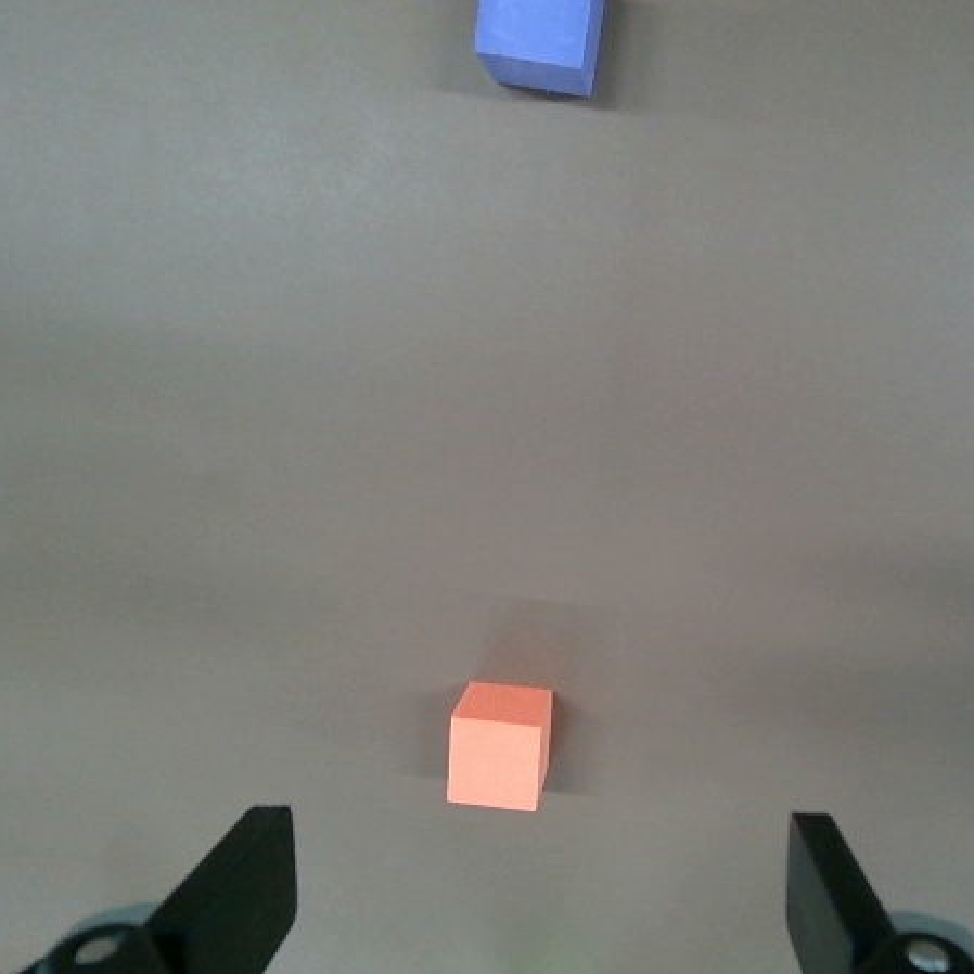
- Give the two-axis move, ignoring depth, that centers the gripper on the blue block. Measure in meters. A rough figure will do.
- I'd say 0.02 m to the left and 0.28 m up.
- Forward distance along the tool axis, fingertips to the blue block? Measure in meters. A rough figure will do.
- The blue block is 0.32 m ahead.
